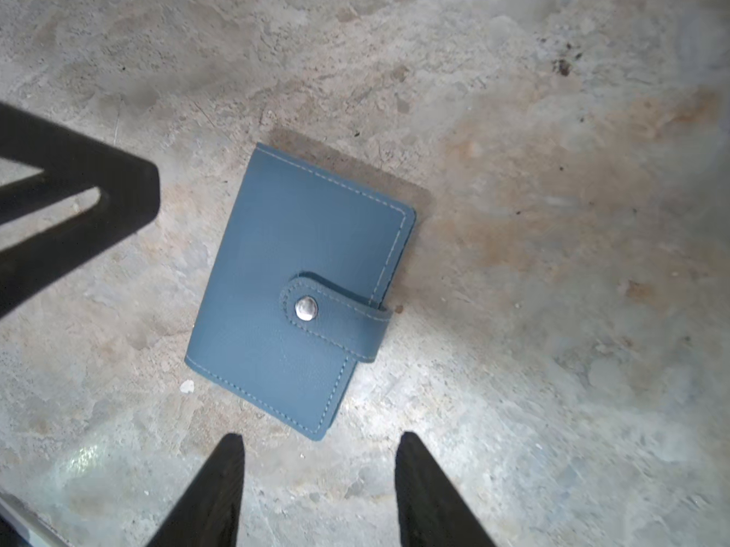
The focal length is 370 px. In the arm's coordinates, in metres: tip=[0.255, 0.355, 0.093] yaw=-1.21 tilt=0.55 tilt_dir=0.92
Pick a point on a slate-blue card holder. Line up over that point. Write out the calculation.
Slate-blue card holder: at (316, 236)
Spot straight below the gripper: (356, 371)
Offset right in the picture ≈ -0.016 m
Offset up in the picture ≈ 0.053 m
Picture right, in the arm's axes = (cos(yaw), sin(yaw)) = (cos(-1.21), sin(-1.21)) = (0.353, -0.936)
Picture up, in the arm's axes = (-sin(yaw), cos(yaw)) = (0.936, 0.353)
Move = offset right * picture right + offset up * picture up = -0.016 * (0.353, -0.936) + 0.053 * (0.936, 0.353) = (0.044, 0.034) m
Target = tip + move = (0.255, 0.355) + (0.044, 0.034) = (0.299, 0.389) m
Distance to move = sqrt(0.044^2 + 0.034^2) = 0.056 m
Lined up already (within 0.02 m)? 0.056 >= 0.02, so no
